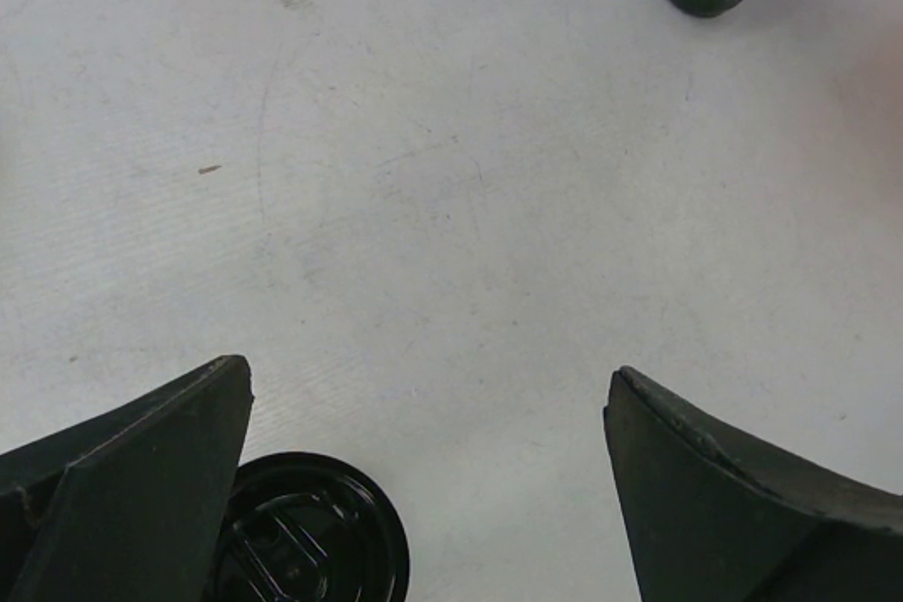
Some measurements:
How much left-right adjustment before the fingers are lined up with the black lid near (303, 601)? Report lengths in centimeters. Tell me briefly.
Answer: 5.4 centimetres to the left.
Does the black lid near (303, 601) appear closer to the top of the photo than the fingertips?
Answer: No.
